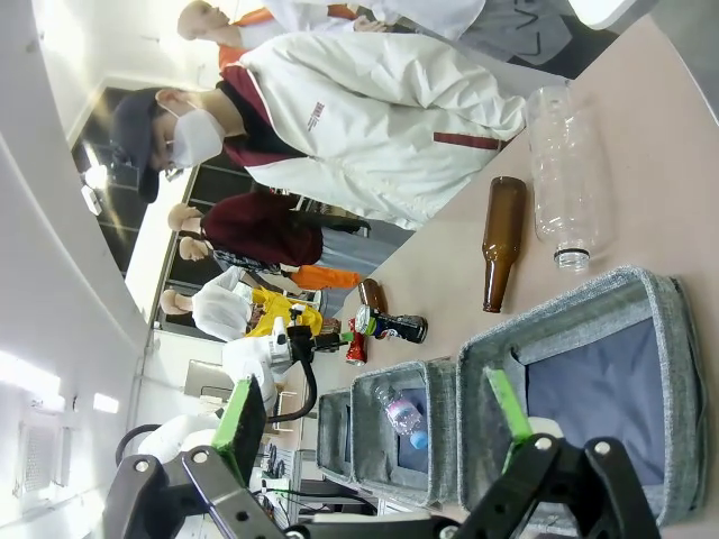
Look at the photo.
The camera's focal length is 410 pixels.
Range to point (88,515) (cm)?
That's 281.7 centimeters.

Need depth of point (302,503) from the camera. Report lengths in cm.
211.2 centimeters.

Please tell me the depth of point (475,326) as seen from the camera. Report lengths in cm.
Roughly 63.0 centimeters from the viewpoint.

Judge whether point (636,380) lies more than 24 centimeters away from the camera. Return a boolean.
True

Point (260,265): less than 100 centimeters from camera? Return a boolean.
False

